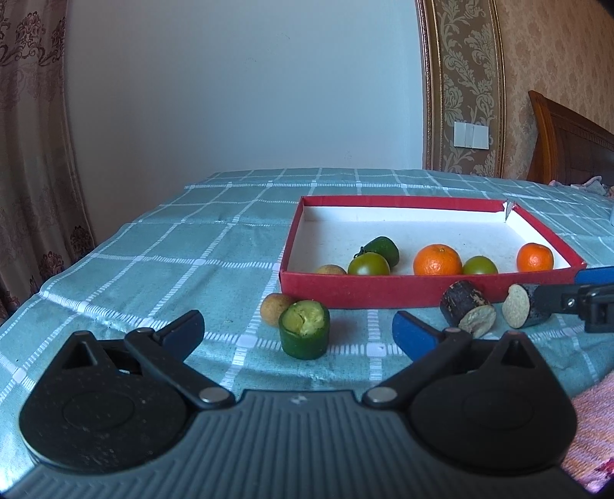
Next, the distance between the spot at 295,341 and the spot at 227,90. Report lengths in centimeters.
85 cm.
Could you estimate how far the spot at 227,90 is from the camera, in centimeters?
79 cm.
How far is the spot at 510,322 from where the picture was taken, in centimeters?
18 cm.
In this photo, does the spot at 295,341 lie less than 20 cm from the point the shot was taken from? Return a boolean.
True
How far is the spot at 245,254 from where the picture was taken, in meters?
0.32 m.
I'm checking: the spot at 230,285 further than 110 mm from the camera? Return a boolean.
True
